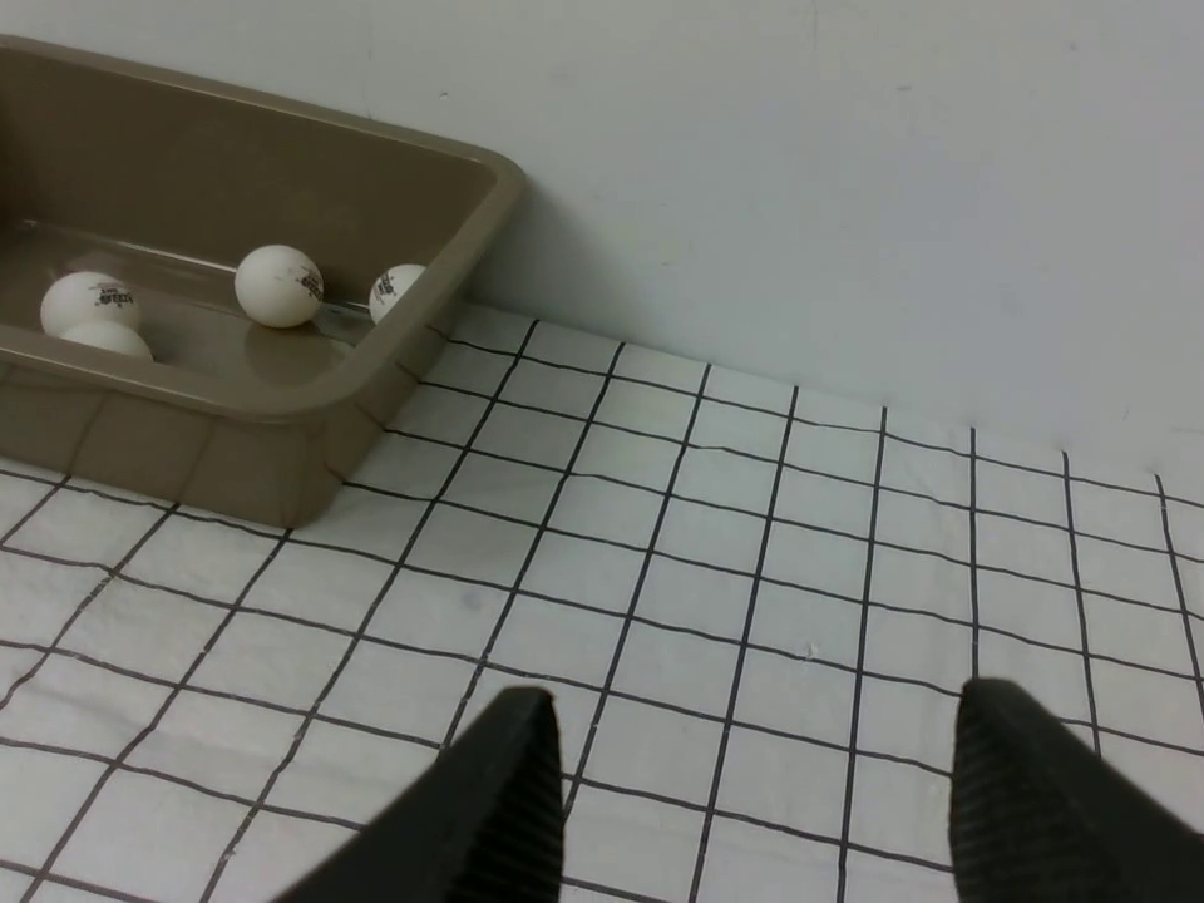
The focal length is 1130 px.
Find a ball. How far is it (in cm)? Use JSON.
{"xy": [277, 274], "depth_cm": 53.9}
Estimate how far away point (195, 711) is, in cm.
39.2
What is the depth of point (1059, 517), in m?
0.554
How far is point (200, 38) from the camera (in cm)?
54.8
